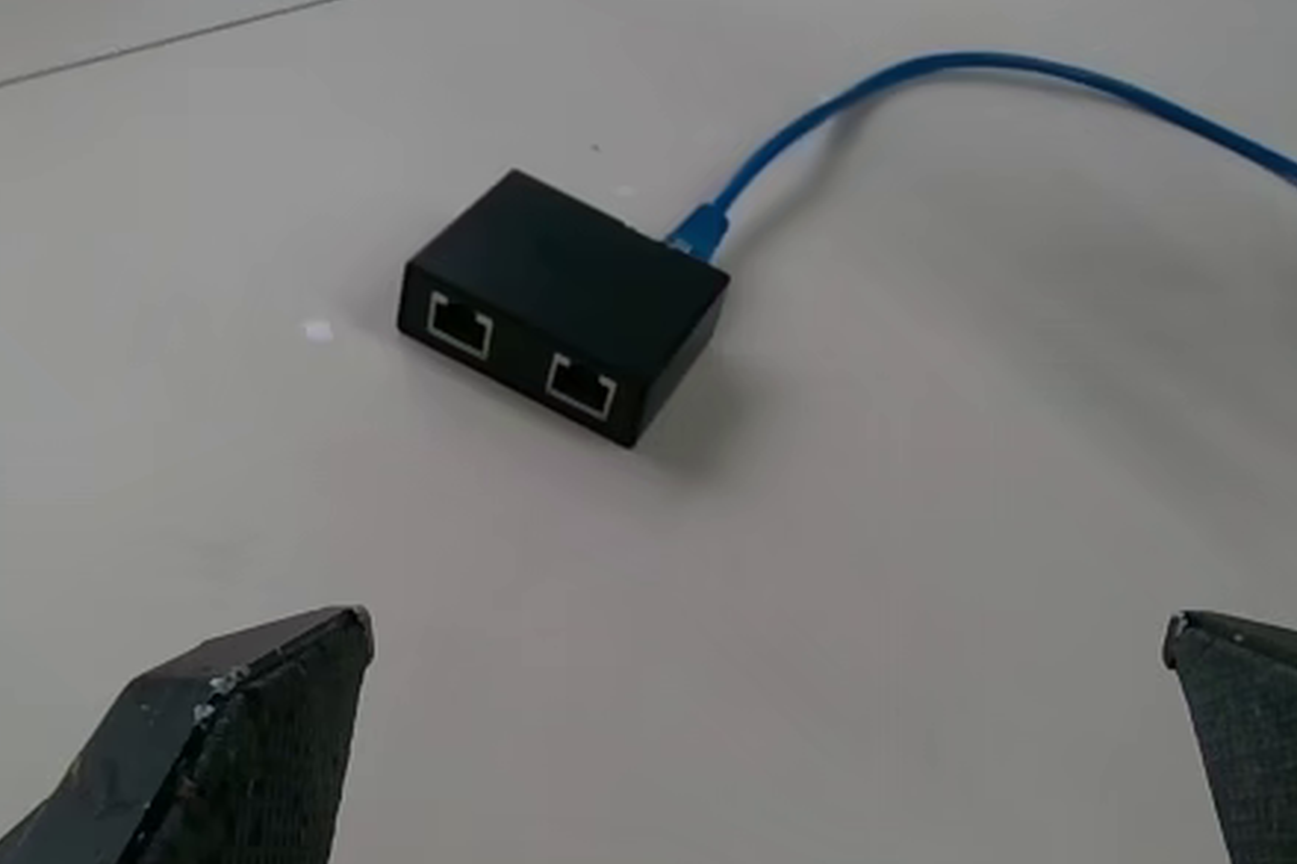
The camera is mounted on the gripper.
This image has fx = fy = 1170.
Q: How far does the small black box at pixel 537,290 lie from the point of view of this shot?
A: It's 22.7cm away.
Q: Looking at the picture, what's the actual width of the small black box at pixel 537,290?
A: 5.6cm, roughly.
